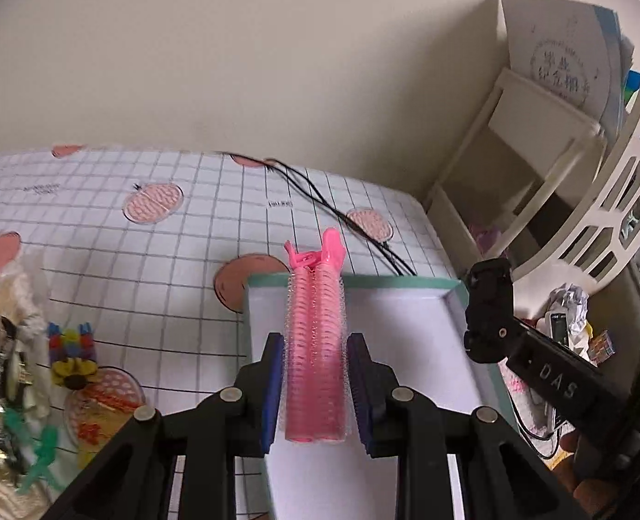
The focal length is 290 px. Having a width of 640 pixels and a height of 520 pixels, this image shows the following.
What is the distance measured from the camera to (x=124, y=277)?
0.199 metres

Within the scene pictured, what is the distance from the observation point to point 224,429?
60 millimetres

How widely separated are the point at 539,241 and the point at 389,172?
1.504ft

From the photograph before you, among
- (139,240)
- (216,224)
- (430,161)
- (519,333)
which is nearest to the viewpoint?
(519,333)

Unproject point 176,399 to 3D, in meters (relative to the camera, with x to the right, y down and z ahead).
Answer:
(-0.097, 0.094, 0.158)

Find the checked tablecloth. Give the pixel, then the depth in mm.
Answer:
(129, 237), 225 mm

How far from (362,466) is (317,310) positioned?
0.456 feet

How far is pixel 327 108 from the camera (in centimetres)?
39.5

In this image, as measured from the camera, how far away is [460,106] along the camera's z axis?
39.8cm

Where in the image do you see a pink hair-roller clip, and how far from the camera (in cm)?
[315,344], 11.0 cm

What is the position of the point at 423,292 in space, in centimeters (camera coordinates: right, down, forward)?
(11.0, 3.4, 28.6)

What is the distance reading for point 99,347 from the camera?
156mm

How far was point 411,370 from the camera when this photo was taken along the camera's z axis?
231 millimetres

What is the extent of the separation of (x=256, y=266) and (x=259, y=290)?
0.042 meters

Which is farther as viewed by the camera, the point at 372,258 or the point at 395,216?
the point at 395,216

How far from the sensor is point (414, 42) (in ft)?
1.029

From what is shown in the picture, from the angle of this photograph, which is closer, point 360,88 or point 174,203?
point 174,203

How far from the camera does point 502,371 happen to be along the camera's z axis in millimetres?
282

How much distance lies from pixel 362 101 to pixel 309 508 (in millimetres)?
490
